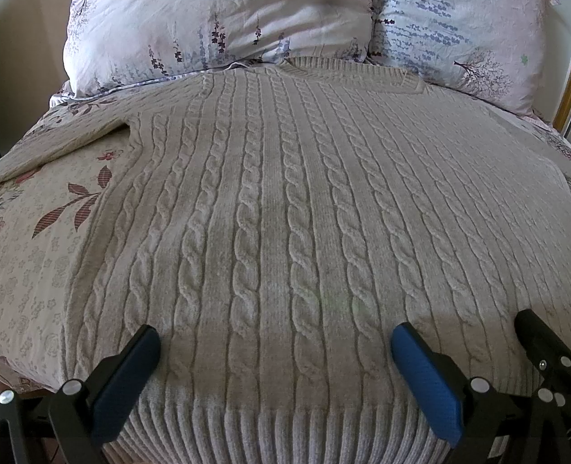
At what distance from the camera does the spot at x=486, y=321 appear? 0.103 meters.
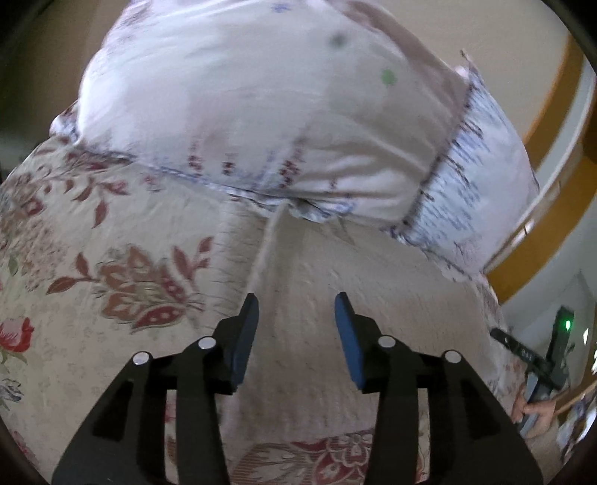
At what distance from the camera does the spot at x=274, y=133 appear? 0.206 meters.
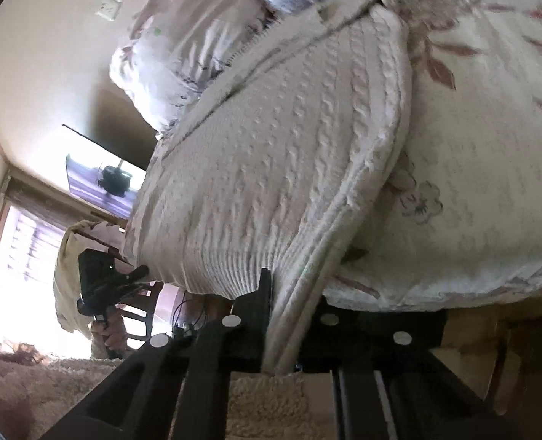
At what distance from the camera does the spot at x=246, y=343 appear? 0.071 meters.
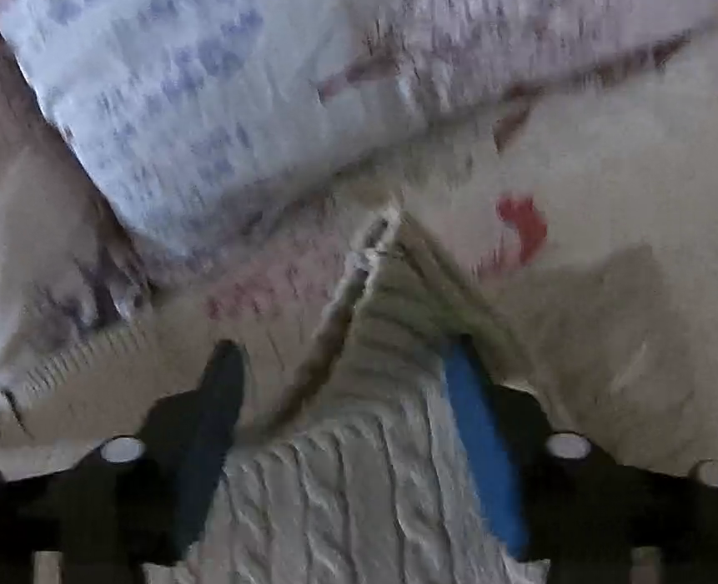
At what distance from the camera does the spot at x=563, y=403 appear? 0.128 meters.
